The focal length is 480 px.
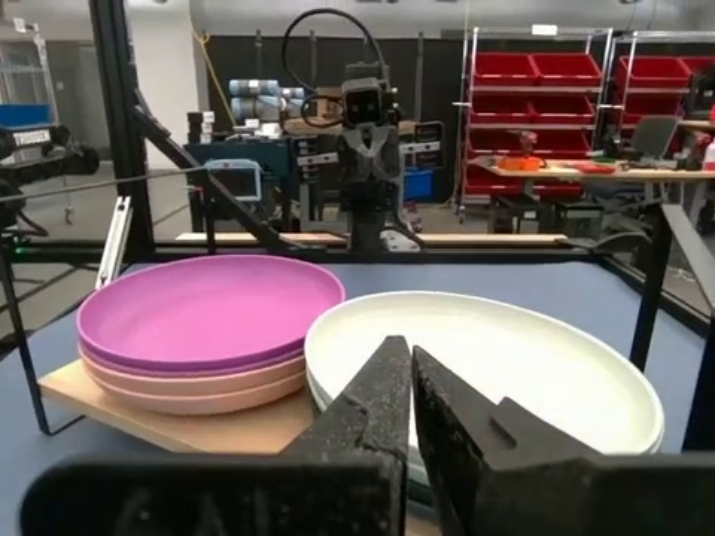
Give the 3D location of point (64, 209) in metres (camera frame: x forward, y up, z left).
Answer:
(4.232, 0.517, 2.573)

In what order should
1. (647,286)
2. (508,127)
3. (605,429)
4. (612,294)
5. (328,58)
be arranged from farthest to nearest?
(328,58), (508,127), (612,294), (647,286), (605,429)

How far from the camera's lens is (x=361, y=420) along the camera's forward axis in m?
0.067

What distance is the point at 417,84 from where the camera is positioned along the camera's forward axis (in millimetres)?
4056

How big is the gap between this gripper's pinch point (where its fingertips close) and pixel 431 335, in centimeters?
25.3

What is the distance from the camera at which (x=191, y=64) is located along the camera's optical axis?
402.8cm

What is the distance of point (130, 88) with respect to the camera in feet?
2.175

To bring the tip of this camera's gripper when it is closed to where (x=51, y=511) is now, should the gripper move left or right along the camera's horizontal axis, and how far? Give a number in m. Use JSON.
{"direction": "left", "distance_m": 0.034}

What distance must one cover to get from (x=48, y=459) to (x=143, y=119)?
1.598 ft

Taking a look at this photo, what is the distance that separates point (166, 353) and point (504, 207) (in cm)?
294.3

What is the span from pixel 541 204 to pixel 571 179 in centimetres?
25.2

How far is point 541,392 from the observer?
30.6 centimetres

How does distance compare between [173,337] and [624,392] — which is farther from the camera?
[173,337]

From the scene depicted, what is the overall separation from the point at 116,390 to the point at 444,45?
4.257 metres

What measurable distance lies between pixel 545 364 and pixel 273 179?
8.284ft

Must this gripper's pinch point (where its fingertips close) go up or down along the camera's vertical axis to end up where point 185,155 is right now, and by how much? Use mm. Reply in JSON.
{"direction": "up", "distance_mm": 181}

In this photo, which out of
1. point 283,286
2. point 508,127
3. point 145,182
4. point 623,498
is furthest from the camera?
point 508,127

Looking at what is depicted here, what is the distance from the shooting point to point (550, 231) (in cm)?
284.4

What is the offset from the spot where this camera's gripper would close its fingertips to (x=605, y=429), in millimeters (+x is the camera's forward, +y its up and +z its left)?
(145, -66, -121)

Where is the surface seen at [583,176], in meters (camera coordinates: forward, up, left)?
(2.878, 0.546, -1.347)

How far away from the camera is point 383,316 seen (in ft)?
1.152

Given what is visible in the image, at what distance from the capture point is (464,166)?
3.794 m

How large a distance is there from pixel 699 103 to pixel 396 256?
409.3 centimetres

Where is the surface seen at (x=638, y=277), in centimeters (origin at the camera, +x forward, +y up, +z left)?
(64.2, -1.3, -37.5)

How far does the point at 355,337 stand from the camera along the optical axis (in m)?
0.325

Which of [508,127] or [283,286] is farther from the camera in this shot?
[508,127]

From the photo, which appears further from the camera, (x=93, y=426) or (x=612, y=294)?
(x=612, y=294)
